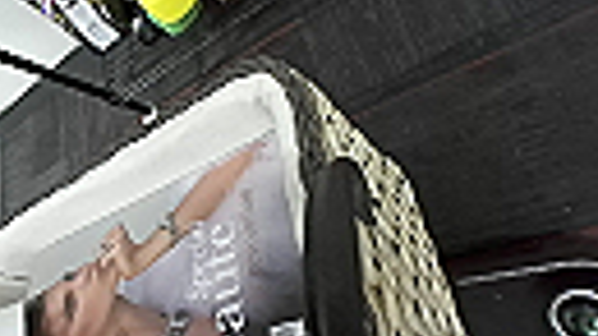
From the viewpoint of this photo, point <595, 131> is 26.4 inches away.
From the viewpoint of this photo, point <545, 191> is 27.0 inches away.
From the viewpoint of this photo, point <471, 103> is 30.0 inches away.
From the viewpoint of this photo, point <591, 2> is 27.7 inches away.
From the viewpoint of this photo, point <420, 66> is 32.2 inches away.
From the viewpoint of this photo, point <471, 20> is 31.0 inches away.
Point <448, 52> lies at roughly 31.4 inches from the camera.
